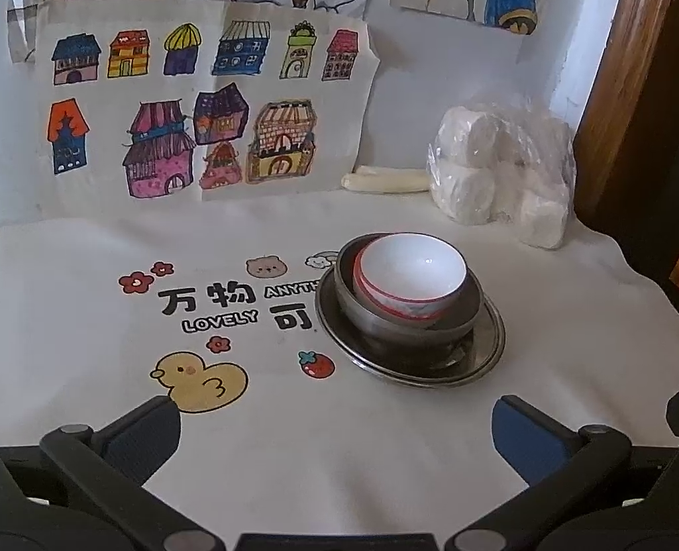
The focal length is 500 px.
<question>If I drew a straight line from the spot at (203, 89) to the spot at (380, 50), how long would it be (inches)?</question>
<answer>8.3in</answer>
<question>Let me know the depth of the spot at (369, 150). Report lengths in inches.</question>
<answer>24.6in</answer>
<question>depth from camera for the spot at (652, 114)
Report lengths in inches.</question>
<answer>23.5in</answer>
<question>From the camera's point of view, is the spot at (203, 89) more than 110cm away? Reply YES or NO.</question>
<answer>NO</answer>
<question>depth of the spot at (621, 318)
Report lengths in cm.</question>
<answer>50.6cm</answer>
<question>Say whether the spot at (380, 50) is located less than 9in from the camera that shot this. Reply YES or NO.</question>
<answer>NO</answer>
